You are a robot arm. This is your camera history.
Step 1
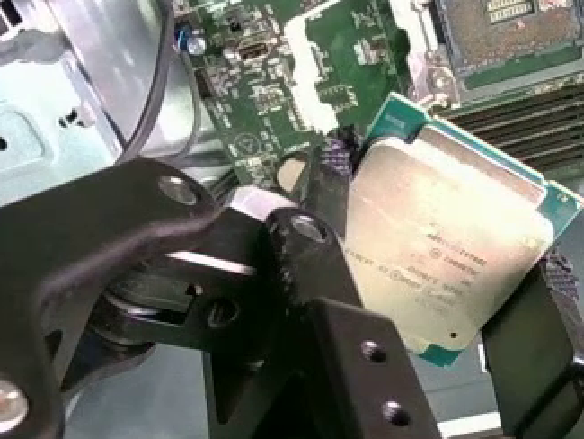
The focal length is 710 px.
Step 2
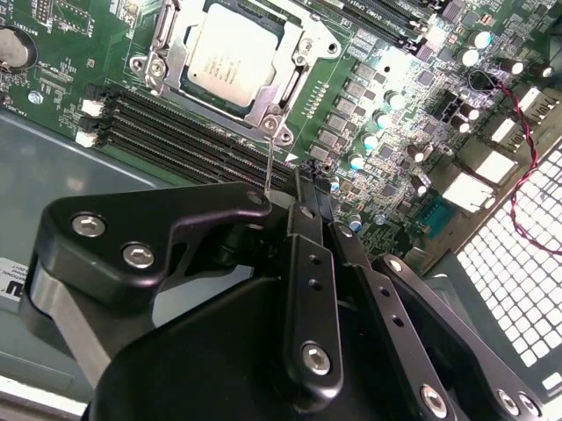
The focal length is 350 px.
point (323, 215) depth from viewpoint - 5.2 in
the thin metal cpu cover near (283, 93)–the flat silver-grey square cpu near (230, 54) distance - 1.4 in
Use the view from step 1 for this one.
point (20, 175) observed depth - 10.9 in
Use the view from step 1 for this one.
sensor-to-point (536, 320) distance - 5.3 in
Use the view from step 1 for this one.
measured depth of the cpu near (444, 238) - 5.8 in
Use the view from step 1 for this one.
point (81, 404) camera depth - 12.9 in
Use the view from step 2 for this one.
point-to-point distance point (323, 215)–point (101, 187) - 5.5 in
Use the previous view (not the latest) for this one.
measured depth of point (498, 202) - 5.6 in
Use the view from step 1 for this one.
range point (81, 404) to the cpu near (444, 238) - 9.2 in
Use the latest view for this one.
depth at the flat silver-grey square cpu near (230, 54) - 7.2 in
